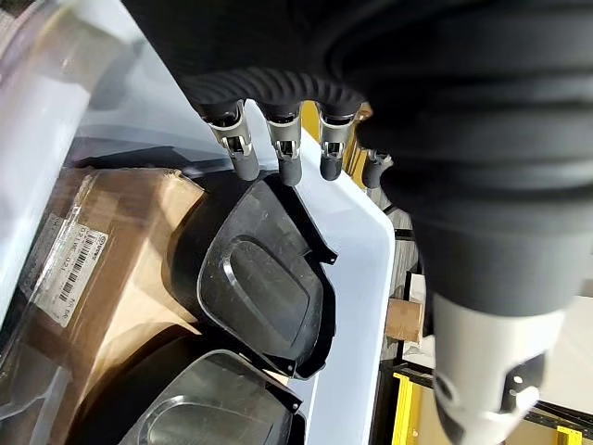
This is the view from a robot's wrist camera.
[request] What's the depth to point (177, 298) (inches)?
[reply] ~7.8 in
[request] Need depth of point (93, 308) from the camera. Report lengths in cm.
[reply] ~18.7 cm
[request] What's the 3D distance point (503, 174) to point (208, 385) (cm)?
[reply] ~24.4 cm
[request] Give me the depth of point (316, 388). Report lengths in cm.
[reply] ~39.9 cm
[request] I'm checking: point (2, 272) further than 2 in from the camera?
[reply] yes
